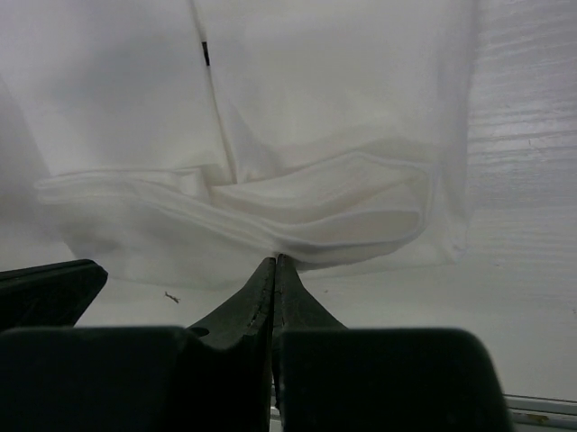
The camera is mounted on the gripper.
Operator: Next: the spot at [229, 158] or the spot at [196, 280], which is closer to the camera?
Robot: The spot at [229, 158].
Operator: Need depth of the spot at [123, 362] from the camera.
Robot: 3.2 cm.
Operator: Nearer to camera: the spot at [400, 256], or the spot at [435, 155]?
Robot: The spot at [435, 155].
Operator: Using depth, how far is the spot at [196, 280] from the spot at [229, 158]?
Robot: 9.1 cm.
Operator: Measure how far the spot at [93, 151] and the spot at [435, 155] are from each other.
Robot: 18.9 cm.
Operator: Tell me the distance between the camera and the spot at [93, 151].
Robot: 21.0 cm.
